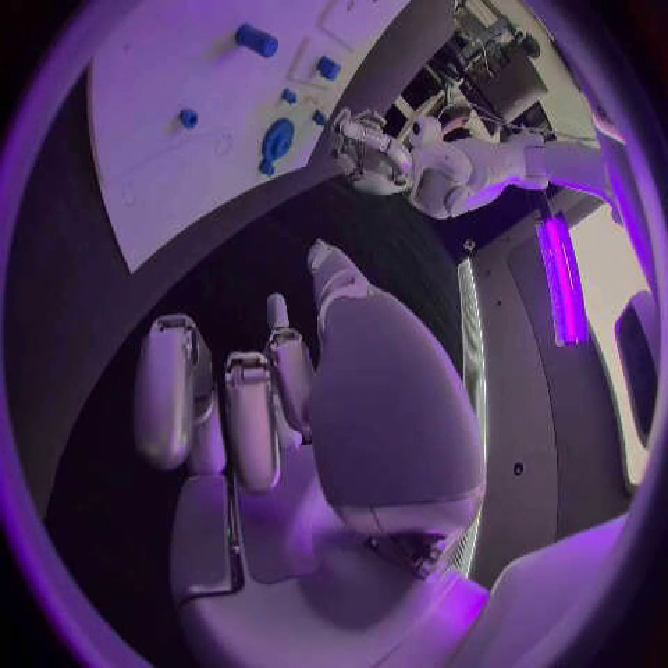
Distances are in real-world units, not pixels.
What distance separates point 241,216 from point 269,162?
12.1cm

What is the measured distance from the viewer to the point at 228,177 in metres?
0.212

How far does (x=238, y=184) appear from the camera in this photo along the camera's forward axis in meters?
0.243

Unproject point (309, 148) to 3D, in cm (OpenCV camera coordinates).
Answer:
(-4.2, -31.9, 33.0)

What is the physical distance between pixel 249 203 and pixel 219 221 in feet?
0.256

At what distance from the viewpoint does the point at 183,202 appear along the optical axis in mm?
167

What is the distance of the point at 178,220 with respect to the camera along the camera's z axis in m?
0.179

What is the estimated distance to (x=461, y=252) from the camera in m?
2.735

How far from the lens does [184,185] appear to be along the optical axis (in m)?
0.151

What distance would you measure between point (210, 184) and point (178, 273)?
0.143 metres

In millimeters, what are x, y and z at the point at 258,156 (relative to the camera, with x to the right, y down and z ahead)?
(-110, -219, 231)

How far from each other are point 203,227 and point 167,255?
0.072 meters

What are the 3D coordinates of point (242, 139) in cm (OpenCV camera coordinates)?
(-11.1, -20.0, 17.9)

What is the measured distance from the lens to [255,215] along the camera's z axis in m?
0.372

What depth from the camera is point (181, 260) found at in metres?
0.245

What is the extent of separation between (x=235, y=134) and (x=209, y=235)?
160 mm

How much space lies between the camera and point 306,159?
14.24 inches
